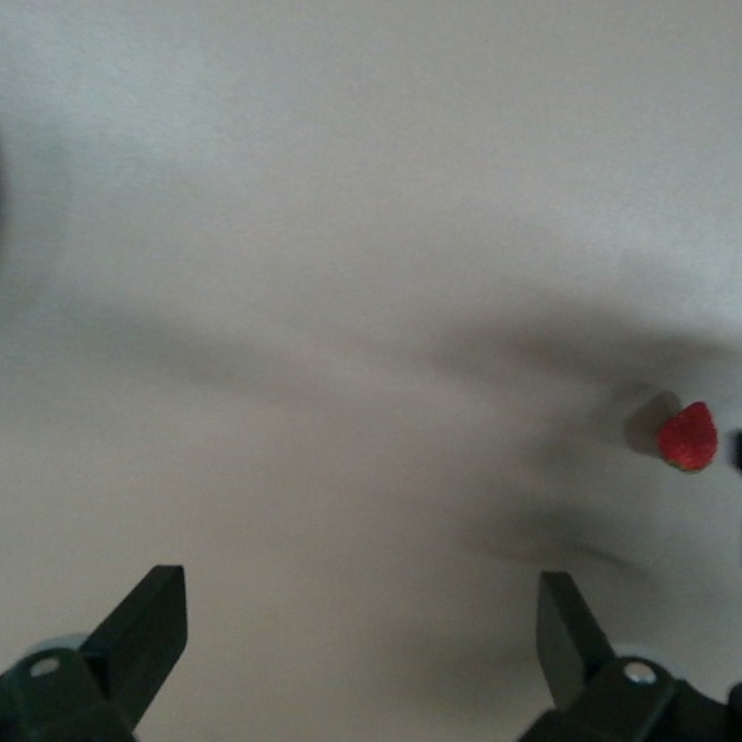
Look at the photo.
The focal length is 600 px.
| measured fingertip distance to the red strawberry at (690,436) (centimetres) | 22.4 |
